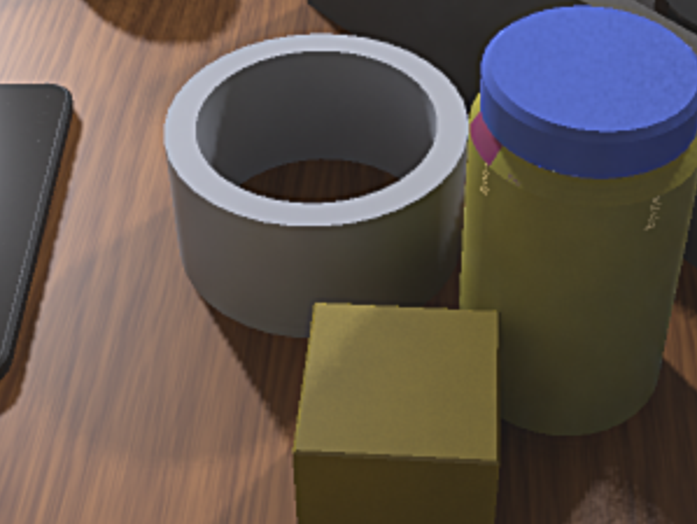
<question>I need the actual distance from the jar at (581, 210) to point (3, 404), not the on-screen one.
A. 102 mm B. 186 mm</question>
<answer>B</answer>
<question>Determine the distance from point (355, 140) to point (455, 462).
A. 174 mm B. 371 mm</question>
<answer>A</answer>
<question>How far does the jar at (581, 210) lie from the point of view of this shot?
A. 325 mm B. 603 mm</question>
<answer>A</answer>
<question>Please identify which of point (455, 462) and point (455, 175) is nearest the camera.
A. point (455, 462) B. point (455, 175)</question>
<answer>A</answer>
<question>Work out how far point (355, 140) is from the camera's viewpoint.
A. 944 mm B. 3729 mm C. 1876 mm D. 475 mm</question>
<answer>D</answer>
